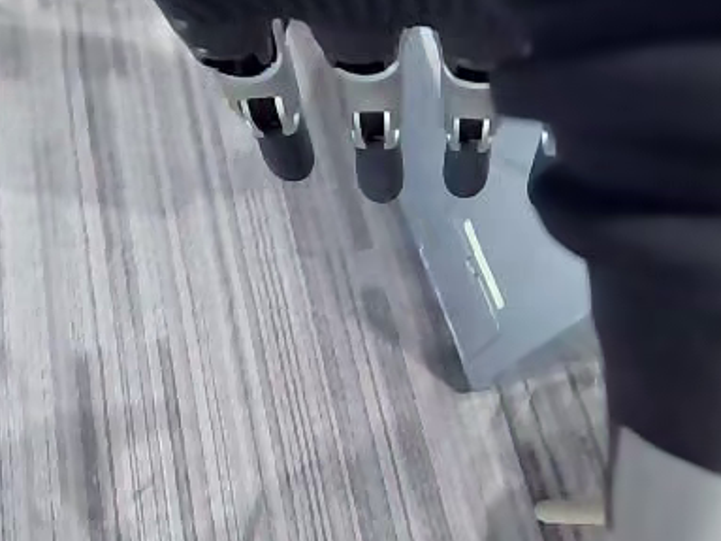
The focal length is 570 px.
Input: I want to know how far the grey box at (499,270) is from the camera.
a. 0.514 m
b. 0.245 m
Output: a. 0.514 m
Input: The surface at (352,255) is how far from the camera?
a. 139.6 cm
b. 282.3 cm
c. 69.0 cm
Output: c. 69.0 cm
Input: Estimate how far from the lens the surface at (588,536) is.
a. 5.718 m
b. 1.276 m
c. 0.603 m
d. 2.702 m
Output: c. 0.603 m
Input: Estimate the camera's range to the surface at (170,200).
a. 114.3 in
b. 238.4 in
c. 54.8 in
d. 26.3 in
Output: d. 26.3 in
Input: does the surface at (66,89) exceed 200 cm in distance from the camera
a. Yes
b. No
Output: b. No
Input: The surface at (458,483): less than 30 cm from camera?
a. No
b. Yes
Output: a. No
